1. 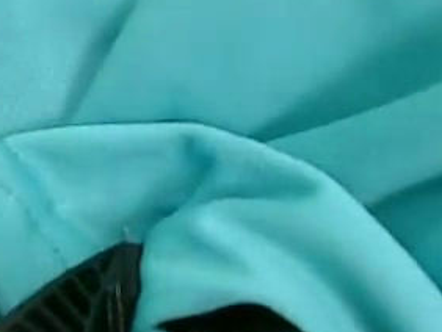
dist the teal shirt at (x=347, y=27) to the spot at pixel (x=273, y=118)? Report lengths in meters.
0.020
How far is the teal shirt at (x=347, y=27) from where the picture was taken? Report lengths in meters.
0.124
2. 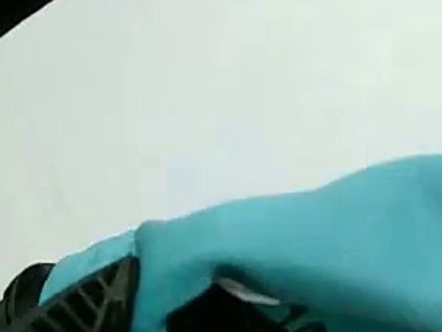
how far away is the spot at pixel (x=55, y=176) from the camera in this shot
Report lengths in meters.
0.482
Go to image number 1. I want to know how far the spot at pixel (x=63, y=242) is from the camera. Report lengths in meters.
0.126
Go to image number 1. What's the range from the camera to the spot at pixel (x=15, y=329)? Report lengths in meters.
0.101
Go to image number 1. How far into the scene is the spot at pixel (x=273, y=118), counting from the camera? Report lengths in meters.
0.127
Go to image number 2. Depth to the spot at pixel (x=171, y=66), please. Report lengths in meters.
0.485
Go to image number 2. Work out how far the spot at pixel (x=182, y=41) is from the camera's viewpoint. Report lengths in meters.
0.491
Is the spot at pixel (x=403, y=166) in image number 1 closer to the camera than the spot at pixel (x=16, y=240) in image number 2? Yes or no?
Yes
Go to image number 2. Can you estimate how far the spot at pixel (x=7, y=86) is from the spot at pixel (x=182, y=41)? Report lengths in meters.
0.150
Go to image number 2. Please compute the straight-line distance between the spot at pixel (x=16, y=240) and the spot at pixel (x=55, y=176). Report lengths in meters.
0.050
